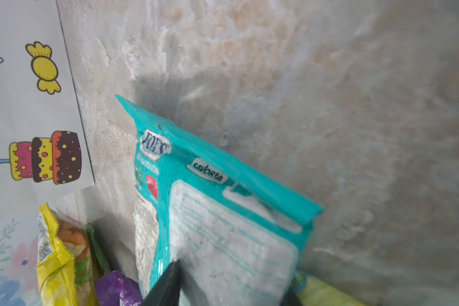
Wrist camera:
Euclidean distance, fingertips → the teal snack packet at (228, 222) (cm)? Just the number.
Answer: 3.6
